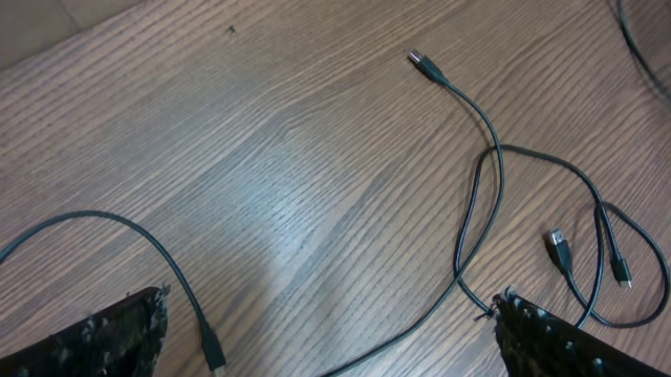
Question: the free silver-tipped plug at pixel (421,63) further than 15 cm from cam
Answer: yep

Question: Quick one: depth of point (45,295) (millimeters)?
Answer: about 246 mm

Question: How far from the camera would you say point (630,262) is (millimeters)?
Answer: about 367 mm

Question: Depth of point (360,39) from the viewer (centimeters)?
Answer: about 34.7 cm

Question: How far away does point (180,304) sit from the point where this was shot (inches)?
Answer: about 10.4 in

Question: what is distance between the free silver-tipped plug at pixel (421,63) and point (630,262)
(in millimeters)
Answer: about 314 mm

